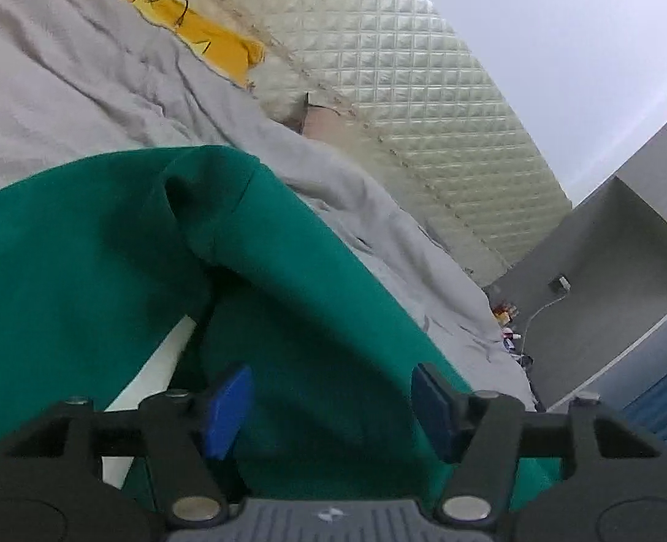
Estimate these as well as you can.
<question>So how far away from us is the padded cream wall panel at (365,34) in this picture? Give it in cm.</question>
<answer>Depth: 103.4 centimetres.</answer>
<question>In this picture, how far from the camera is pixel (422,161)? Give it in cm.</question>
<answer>127.7 centimetres.</answer>
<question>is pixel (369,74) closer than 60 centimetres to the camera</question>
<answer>no</answer>
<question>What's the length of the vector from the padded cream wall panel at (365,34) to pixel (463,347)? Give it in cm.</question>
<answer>Around 80.3 centimetres.</answer>
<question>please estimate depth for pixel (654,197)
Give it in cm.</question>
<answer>Pixel (654,197) sits about 138.1 centimetres away.</answer>
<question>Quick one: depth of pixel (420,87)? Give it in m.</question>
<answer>It's 1.150 metres away.</answer>
